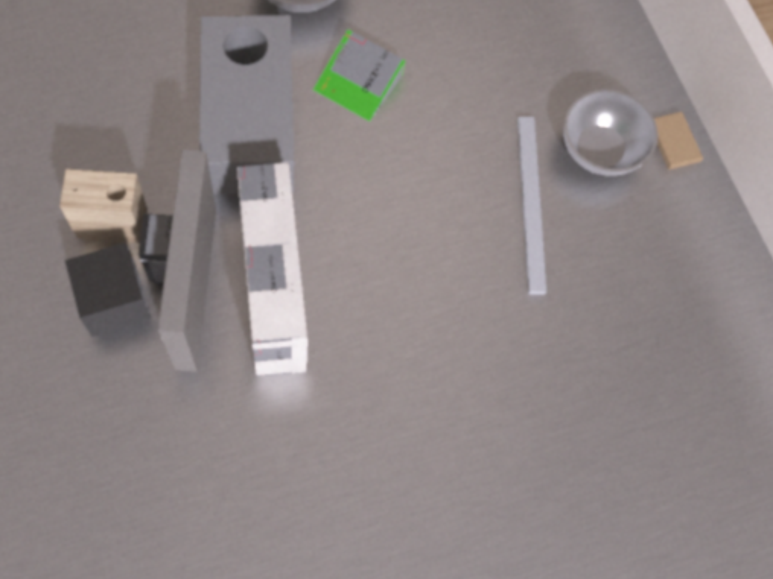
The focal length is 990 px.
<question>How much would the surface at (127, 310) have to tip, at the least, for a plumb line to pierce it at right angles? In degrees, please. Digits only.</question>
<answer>88</answer>
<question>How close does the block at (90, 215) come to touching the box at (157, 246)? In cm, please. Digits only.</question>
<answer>1.0</answer>
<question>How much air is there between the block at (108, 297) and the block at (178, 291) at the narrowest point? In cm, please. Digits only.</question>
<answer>2.8</answer>
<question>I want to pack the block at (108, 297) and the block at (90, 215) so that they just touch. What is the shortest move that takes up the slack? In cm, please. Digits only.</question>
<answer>2.3</answer>
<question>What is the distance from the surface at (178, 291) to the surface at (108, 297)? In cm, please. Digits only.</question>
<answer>9.9</answer>
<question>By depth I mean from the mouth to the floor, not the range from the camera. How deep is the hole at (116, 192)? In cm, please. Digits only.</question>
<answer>2.6</answer>
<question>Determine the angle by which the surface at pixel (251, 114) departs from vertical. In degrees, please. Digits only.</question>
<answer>90</answer>
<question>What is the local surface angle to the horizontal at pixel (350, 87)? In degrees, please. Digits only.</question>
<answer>21</answer>
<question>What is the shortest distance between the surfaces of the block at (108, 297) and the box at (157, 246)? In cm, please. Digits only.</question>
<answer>0.7</answer>
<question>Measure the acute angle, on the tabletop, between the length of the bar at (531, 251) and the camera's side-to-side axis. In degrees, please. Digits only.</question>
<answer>90</answer>
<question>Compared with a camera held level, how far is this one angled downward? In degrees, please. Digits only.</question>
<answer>70</answer>
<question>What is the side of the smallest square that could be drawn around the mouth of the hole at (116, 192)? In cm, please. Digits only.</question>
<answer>1.9</answer>
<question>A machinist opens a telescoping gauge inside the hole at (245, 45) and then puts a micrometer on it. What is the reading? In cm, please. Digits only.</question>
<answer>4.5</answer>
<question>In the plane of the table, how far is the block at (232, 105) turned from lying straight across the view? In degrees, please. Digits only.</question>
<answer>87</answer>
